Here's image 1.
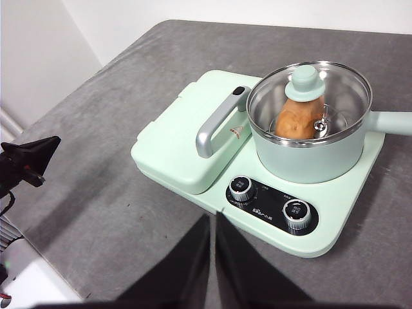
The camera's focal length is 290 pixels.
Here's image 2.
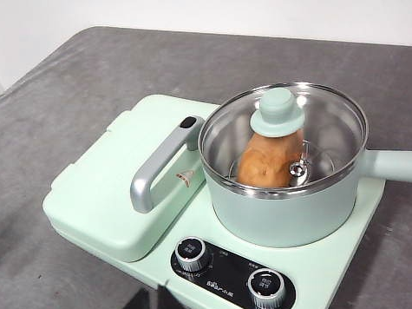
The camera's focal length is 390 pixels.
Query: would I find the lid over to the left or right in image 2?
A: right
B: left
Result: A
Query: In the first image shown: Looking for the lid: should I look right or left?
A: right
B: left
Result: A
